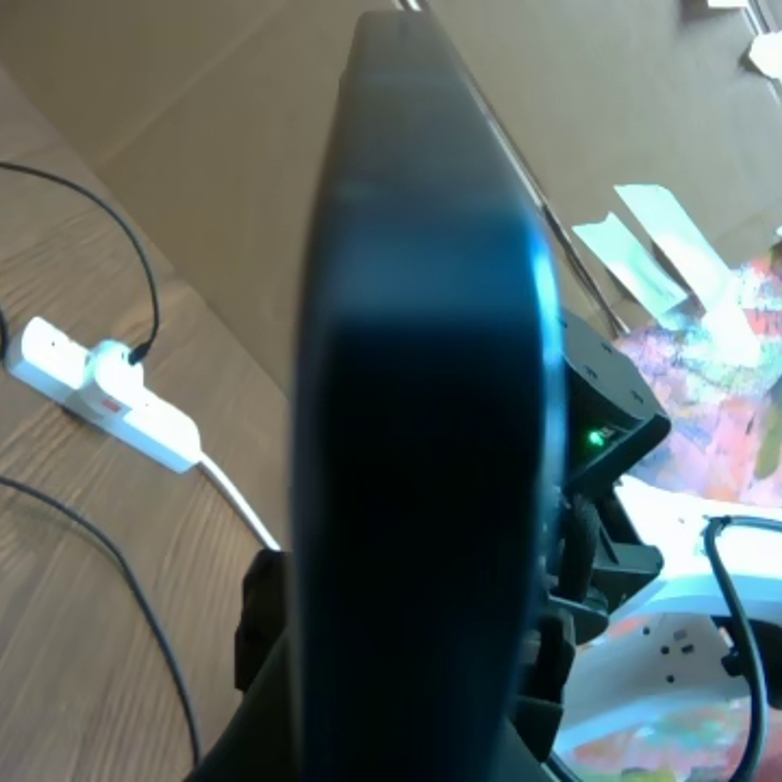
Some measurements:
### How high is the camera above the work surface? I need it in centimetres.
39.6

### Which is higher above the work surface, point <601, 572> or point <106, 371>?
point <601, 572>

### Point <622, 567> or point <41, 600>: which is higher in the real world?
point <622, 567>

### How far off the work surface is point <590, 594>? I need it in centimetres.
33.8

